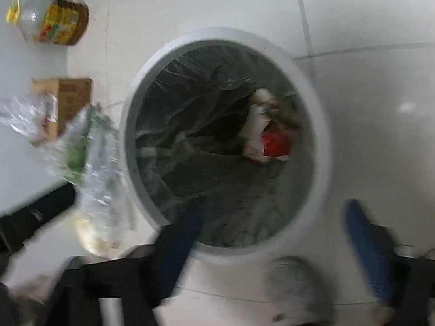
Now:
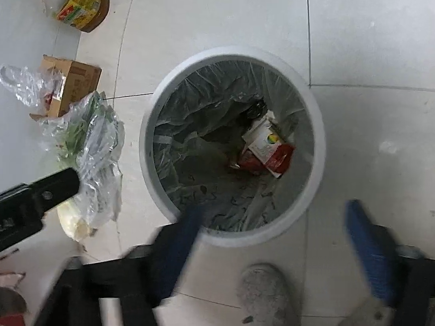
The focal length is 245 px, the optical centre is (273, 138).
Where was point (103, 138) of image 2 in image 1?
[105, 151]
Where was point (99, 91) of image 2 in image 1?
[93, 103]
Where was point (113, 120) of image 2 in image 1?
[112, 130]
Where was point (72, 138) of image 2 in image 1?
[74, 157]
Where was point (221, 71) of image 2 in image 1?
[194, 62]
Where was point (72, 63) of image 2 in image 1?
[61, 81]
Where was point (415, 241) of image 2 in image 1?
out of view
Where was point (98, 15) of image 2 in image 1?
[79, 26]
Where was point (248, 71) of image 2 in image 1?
[225, 56]
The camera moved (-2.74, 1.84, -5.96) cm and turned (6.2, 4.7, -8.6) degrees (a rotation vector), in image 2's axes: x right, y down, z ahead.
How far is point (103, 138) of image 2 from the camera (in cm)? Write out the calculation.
Match in image 1: (105, 151)
Lens distortion: too large to triangulate
Estimated depth: about 56.6 cm
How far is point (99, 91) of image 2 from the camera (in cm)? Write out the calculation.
Match in image 1: (93, 103)
Lens distortion: too large to triangulate
Estimated depth: about 64.0 cm
